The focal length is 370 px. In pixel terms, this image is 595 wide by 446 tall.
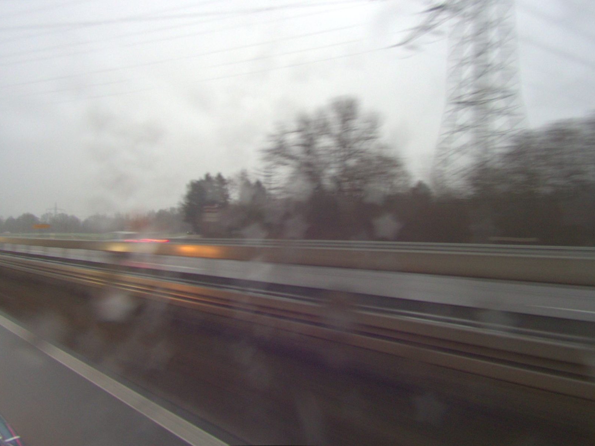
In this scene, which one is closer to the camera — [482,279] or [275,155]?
[482,279]

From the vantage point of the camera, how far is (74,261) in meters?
7.88

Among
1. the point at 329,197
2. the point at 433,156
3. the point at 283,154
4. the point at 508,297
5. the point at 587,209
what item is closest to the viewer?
the point at 508,297

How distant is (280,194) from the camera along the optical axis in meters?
42.0

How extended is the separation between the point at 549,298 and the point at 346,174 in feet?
124

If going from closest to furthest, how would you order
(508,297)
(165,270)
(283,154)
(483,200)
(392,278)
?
(508,297) → (392,278) → (165,270) → (483,200) → (283,154)

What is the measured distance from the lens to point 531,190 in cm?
2401

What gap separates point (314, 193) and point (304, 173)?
3237 mm

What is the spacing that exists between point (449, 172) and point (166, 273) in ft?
107

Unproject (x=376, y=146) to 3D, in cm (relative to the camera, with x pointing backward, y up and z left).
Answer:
(-4507, 897, -937)

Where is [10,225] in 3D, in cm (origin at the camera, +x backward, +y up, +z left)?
(-4206, -27, 3390)

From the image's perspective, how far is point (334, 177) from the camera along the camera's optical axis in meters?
45.5

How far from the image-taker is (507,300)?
281cm

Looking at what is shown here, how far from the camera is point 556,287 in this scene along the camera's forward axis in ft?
8.16

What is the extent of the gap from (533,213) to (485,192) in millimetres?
3047

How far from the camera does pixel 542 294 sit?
8.56 ft

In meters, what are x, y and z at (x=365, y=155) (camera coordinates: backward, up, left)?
(-38.16, 6.63, -6.91)

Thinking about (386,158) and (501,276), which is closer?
(501,276)

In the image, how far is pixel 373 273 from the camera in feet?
10.9

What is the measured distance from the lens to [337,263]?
3525mm

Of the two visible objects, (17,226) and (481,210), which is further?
(17,226)

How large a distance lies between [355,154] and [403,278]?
1733 inches

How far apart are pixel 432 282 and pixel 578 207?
2570cm
